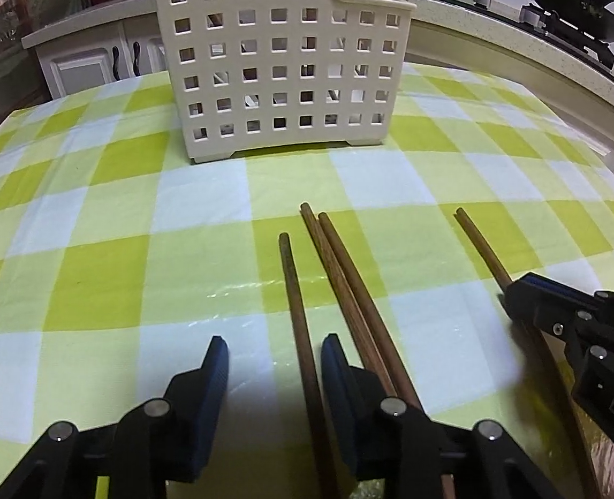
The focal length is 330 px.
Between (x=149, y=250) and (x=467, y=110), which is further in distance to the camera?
(x=467, y=110)

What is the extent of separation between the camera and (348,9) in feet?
0.48

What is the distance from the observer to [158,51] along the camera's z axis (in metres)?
0.56

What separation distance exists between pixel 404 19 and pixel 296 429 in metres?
0.22

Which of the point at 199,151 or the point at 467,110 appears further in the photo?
the point at 467,110

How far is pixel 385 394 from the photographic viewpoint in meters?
0.08

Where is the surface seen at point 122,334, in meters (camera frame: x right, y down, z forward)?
(-0.082, 0.038, 0.128)

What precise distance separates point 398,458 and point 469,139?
0.900 feet

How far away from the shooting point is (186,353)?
0.13 metres

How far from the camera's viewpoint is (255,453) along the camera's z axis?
0.10 metres

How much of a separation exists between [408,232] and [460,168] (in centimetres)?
9.1

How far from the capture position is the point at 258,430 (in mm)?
108

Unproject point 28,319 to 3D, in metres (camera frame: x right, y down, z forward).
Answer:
(-0.146, 0.035, 0.125)

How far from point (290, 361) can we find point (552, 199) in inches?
9.64

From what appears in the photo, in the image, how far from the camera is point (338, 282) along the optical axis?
150 mm

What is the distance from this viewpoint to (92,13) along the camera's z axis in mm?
470

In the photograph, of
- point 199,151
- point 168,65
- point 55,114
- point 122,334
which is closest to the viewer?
point 122,334

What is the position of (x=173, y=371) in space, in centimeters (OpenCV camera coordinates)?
(-5.4, 4.9, 12.0)

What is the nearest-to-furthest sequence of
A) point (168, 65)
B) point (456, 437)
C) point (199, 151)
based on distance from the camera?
point (456, 437) → point (168, 65) → point (199, 151)

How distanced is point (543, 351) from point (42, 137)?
17.53 inches

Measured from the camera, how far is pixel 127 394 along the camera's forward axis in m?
0.11

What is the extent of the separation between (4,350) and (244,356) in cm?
13.3

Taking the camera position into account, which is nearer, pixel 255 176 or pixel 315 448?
pixel 315 448
